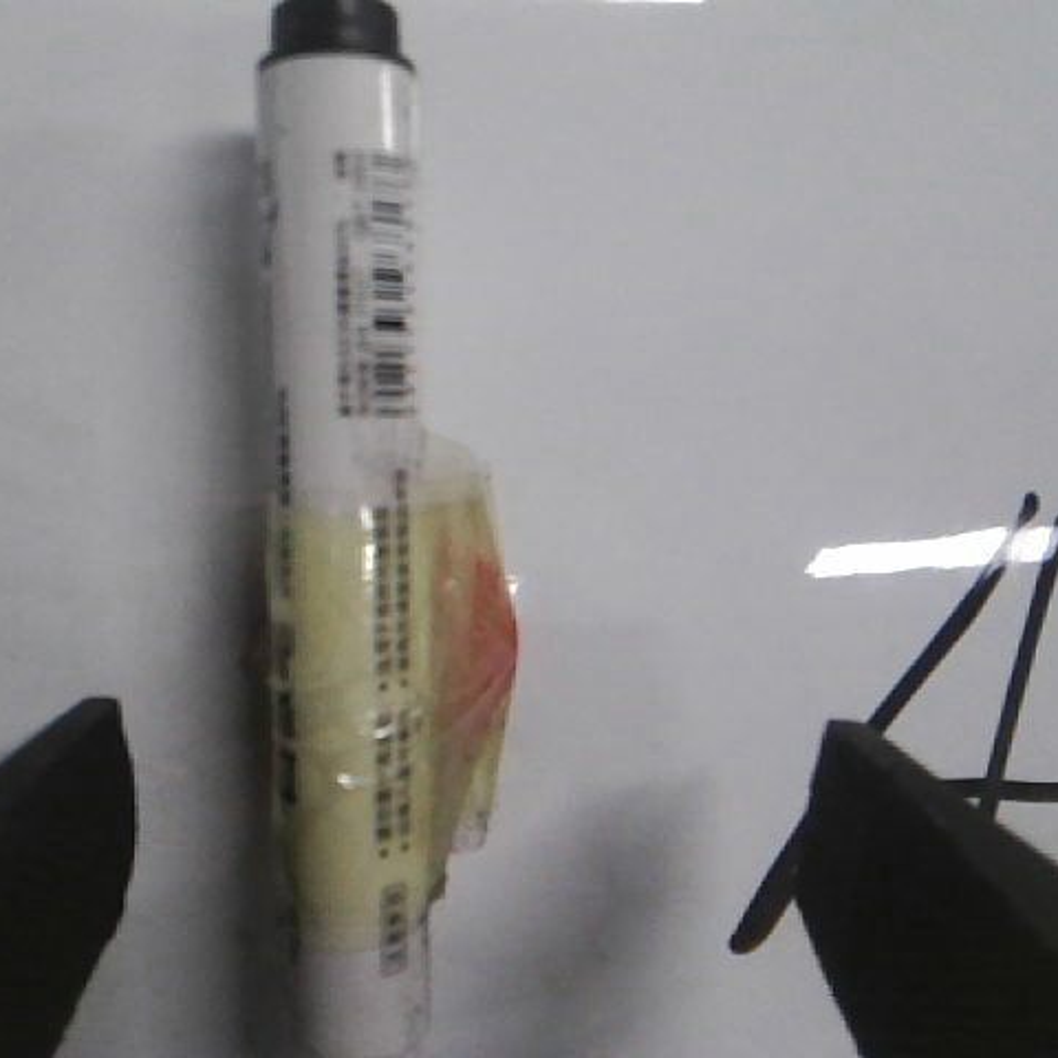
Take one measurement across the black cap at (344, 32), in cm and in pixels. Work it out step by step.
Actual span ≈ 1.2 cm
Edges: (272, 31), (398, 33)
Apparent span = √((398 − 272)² + (33 − 31)²) = 126 px
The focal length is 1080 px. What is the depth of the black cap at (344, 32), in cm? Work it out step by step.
Depth = focal length × actual span / apparent span = 1080 × 1.2 / 126 = 10.3 cm
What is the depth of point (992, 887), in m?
0.083
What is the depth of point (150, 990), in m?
0.112
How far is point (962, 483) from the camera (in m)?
0.134
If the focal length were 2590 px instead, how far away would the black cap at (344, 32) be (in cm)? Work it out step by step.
Depth = focal length × actual span / apparent span = 2590 × 1.2 / 126 = 24.7 cm
